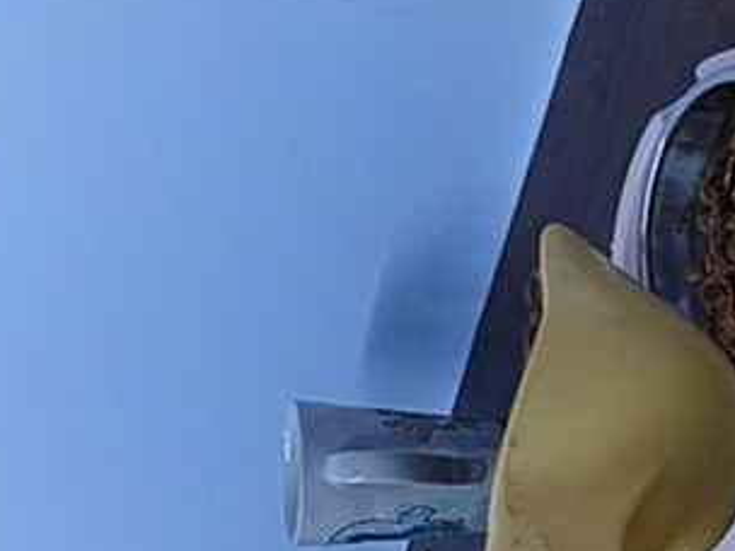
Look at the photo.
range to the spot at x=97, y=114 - 50.5 cm
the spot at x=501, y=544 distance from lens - 10.9 cm
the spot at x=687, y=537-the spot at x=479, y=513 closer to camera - the spot at x=687, y=537
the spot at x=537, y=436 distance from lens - 12.6 cm
